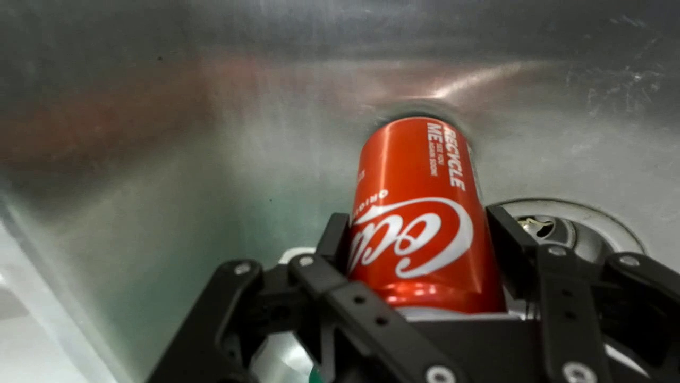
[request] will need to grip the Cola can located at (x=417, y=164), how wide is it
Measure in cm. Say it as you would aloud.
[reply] Five centimetres
